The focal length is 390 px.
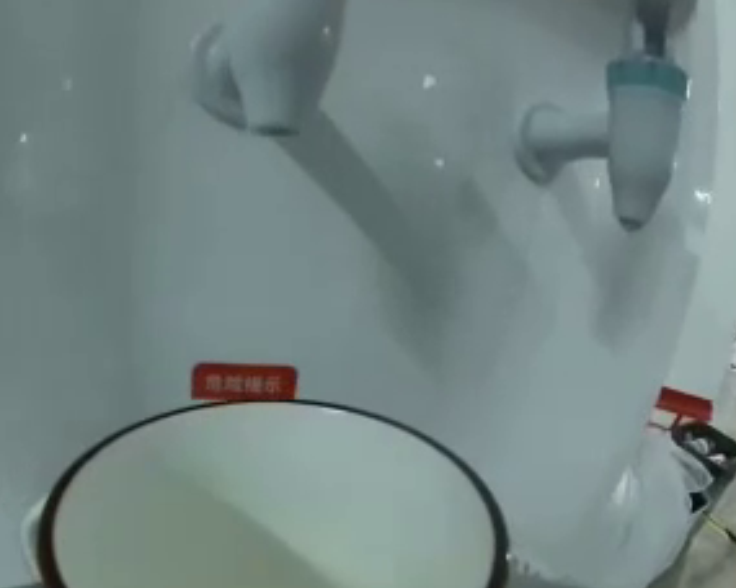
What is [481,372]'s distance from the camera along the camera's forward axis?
5.61 inches

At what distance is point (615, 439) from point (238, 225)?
200 millimetres

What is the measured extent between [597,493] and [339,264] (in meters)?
0.188

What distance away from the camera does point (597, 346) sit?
16.7 centimetres

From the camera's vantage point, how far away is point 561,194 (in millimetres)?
141

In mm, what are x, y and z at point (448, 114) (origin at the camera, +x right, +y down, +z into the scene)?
(25, -54, 118)

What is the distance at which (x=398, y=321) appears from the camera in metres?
0.122

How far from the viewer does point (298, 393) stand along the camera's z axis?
0.112 metres

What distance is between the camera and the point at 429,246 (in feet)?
0.400

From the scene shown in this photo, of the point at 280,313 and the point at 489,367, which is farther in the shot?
the point at 489,367

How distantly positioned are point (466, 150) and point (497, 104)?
20mm

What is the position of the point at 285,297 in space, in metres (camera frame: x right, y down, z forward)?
(-0.022, 0.001, 0.106)

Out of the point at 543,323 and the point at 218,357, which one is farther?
the point at 543,323

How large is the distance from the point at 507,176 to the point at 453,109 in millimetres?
28

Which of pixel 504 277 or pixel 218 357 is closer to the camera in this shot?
pixel 218 357

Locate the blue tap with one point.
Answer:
(628,135)

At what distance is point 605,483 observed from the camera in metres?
0.184

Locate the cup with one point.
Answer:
(272, 586)

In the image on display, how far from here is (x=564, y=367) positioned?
0.531 feet
